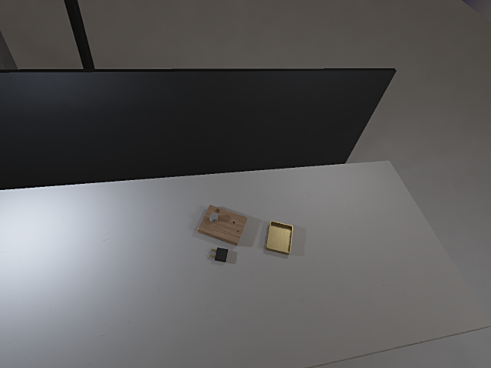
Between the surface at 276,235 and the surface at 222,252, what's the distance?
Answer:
0.212 metres
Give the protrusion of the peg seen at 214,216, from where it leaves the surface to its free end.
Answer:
0.019 metres
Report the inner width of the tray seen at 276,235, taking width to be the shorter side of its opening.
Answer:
0.081 metres
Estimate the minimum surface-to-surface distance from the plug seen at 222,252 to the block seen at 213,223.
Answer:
0.029 metres
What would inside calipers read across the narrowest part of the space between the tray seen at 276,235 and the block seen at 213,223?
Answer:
0.087 metres
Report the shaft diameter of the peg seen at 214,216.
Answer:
0.028 metres
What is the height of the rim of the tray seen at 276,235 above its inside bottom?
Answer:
0.014 metres
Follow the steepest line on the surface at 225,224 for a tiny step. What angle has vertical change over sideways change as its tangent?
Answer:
0 degrees
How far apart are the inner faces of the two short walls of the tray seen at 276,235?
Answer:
0.110 metres
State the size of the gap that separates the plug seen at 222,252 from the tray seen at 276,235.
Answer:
0.134 metres
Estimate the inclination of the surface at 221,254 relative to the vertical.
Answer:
89 degrees
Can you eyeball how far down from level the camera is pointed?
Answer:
51 degrees
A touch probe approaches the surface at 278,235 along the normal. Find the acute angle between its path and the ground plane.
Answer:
90 degrees
